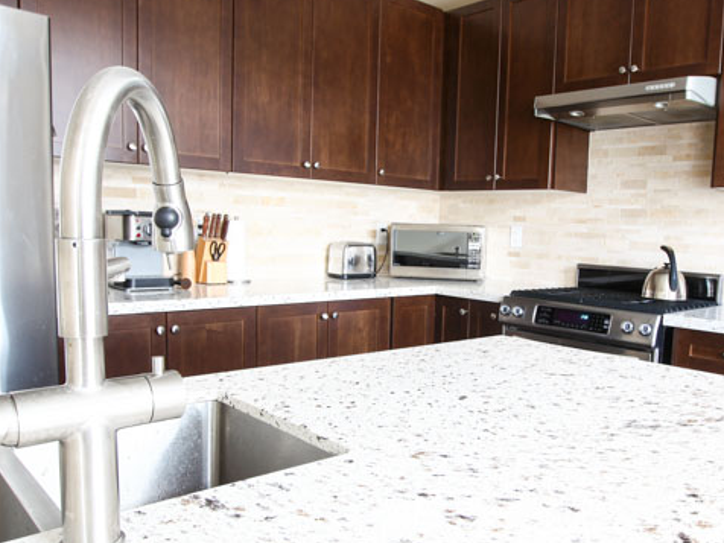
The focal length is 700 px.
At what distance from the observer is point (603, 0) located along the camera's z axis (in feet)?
9.91

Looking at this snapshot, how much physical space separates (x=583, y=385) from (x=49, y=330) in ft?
5.41

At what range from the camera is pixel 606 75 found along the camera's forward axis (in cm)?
300

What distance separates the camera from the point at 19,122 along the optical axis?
2.12 meters

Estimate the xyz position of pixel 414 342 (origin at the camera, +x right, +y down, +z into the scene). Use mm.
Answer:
(263, 353, 3393)

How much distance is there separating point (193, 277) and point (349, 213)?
3.51 feet

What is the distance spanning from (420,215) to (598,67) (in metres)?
1.53

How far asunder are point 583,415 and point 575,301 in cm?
181

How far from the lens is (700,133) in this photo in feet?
9.75

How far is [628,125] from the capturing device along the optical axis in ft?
10.5

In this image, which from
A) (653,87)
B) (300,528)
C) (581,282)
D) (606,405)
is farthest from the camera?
(581,282)

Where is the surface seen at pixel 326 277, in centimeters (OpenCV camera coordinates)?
(-18, 4, 373)

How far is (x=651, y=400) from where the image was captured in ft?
3.66

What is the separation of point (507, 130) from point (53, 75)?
1.99 m

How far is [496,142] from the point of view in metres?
3.53

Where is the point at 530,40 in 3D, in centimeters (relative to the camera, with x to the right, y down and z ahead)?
(82, -111, 335)

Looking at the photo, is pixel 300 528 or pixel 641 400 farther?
pixel 641 400

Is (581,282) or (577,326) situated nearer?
(577,326)

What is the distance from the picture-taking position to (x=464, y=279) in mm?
3633

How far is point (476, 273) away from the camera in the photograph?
3580 millimetres

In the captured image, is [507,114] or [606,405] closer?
[606,405]

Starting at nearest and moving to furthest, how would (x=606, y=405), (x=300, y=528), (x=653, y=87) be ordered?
(x=300, y=528)
(x=606, y=405)
(x=653, y=87)

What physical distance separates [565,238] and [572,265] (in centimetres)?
15
